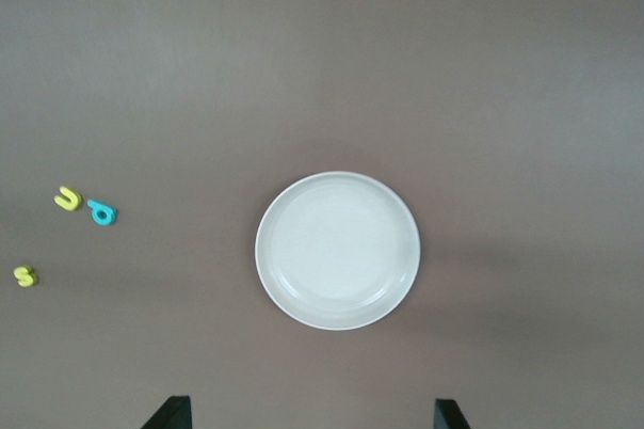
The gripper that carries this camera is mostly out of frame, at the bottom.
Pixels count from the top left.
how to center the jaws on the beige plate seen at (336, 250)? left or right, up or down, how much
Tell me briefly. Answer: 5 mm to the right and 28 mm up, roughly.
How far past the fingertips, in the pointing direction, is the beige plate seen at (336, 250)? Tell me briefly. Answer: About 356 mm along the axis.
